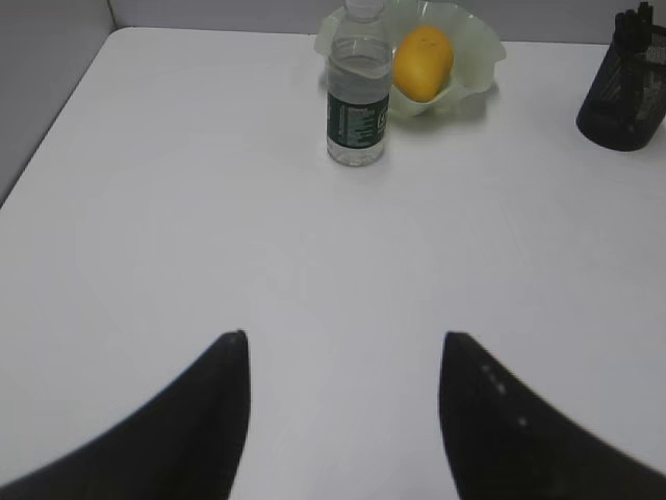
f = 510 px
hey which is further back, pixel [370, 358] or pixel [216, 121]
pixel [216, 121]

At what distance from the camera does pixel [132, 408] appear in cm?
34.6

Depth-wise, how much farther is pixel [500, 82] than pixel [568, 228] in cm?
16.0

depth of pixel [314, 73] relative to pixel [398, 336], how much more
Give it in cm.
24.8

